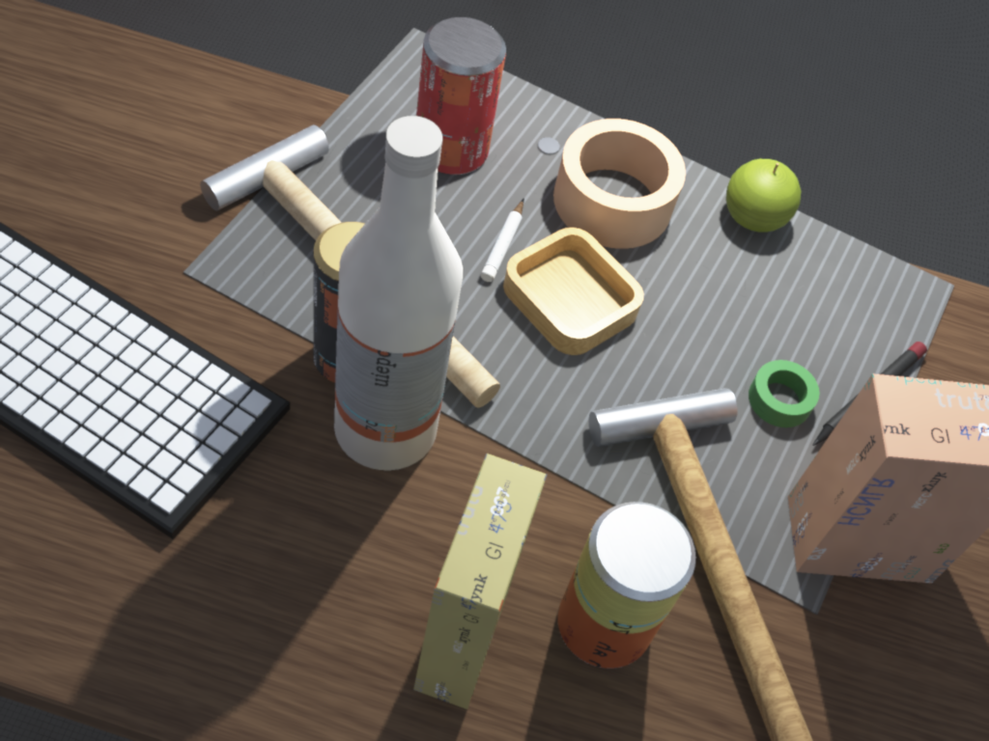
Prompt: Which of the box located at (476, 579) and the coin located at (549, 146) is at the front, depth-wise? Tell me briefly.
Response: The box, by the look of it.

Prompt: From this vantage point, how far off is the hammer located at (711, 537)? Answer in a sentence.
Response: Its depth is about 85.5 cm.

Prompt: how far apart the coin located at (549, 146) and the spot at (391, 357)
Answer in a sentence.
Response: They're about 38.8 cm apart.

